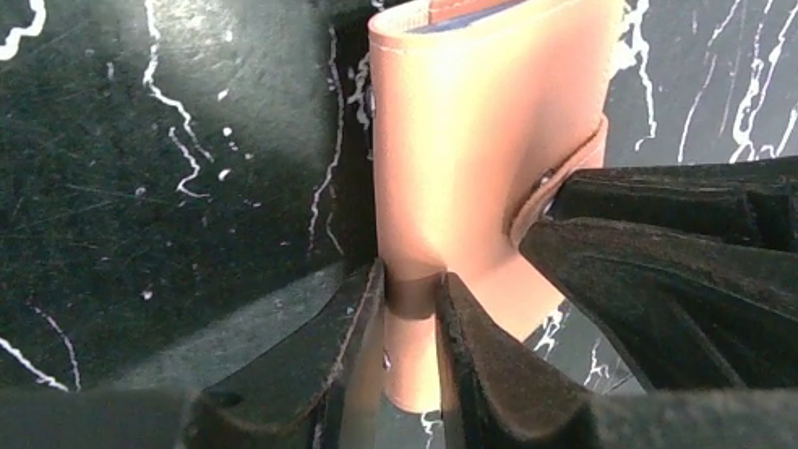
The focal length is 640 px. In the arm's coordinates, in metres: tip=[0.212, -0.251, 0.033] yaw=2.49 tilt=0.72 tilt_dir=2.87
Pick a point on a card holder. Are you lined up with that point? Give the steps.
Card holder: pixel (477, 114)
Spot straight below the gripper: (408, 279)
Gap right in the picture ~ 0.014 m
Gap up in the picture ~ 0.041 m
Picture right, in the arm's axes = (cos(yaw), sin(yaw)) = (cos(2.49), sin(2.49)) = (-0.795, 0.606)
Picture up, in the arm's axes = (-sin(yaw), cos(yaw)) = (-0.606, -0.795)
Move = gap right * picture right + gap up * picture up = 0.014 * (-0.795, 0.606) + 0.041 * (-0.606, -0.795) = (-0.036, -0.024) m
Goal = tip + move = (0.212, -0.251) + (-0.036, -0.024) = (0.176, -0.275) m
Distance to move = sqrt((-0.036)**2 + (-0.024)**2) = 0.043 m
Lined up (within 0.02 m)? 0.043 >= 0.02, so no
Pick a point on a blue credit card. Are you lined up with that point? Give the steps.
Blue credit card: pixel (490, 12)
Spot straight below the gripper: (408, 279)
Gap right in the picture ~ 0.024 m
Gap up in the picture ~ 0.057 m
Picture right, in the arm's axes = (cos(yaw), sin(yaw)) = (cos(2.49), sin(2.49)) = (-0.795, 0.606)
Picture up, in the arm's axes = (-sin(yaw), cos(yaw)) = (-0.606, -0.795)
Move = gap right * picture right + gap up * picture up = 0.024 * (-0.795, 0.606) + 0.057 * (-0.606, -0.795) = (-0.054, -0.031) m
Goal = tip + move = (0.212, -0.251) + (-0.054, -0.031) = (0.158, -0.282) m
Distance to move = sqrt((-0.054)**2 + (-0.031)**2) = 0.062 m
Lined up (within 0.02 m)? 0.062 >= 0.02, so no
